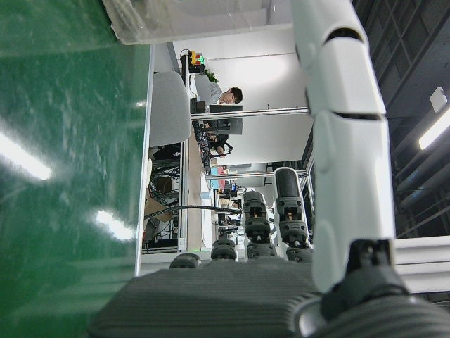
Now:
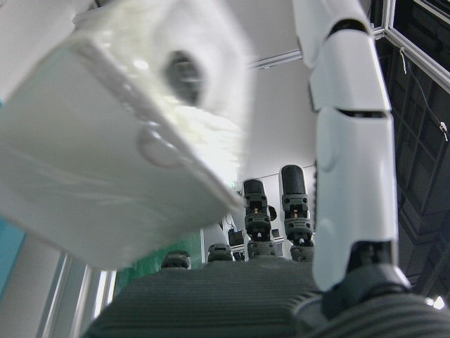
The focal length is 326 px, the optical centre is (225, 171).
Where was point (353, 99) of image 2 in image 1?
moved
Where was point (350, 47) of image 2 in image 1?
moved
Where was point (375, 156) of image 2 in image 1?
moved
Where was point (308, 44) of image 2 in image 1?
moved
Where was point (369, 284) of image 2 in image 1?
on the gripper
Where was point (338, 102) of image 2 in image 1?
moved
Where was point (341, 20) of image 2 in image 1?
moved
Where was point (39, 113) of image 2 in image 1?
out of view
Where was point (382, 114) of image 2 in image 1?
on the gripper
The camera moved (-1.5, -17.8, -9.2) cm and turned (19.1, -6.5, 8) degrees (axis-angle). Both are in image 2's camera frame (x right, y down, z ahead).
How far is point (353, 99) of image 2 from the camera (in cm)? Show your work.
Same point in image 1: it moved, so can't triangulate
Depth by eye ≈ 7.4 cm
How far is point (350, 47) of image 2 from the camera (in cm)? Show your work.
Same point in image 1: it moved, so can't triangulate
Depth by eye ≈ 7.9 cm
